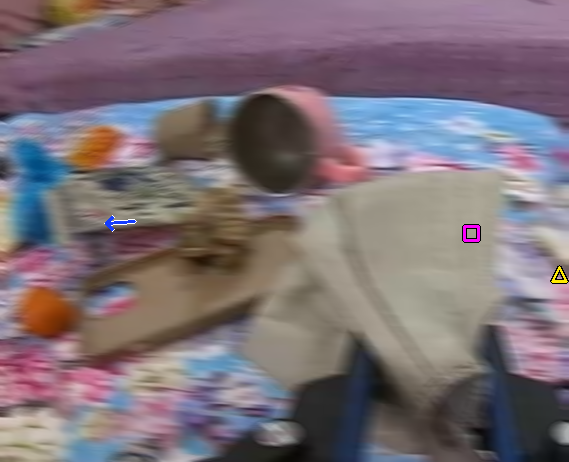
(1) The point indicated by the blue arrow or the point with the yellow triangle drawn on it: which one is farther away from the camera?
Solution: point indicated by the blue arrow
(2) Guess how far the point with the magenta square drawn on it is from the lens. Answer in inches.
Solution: 4.8
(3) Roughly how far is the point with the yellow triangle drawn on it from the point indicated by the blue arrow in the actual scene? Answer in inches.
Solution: 10.6
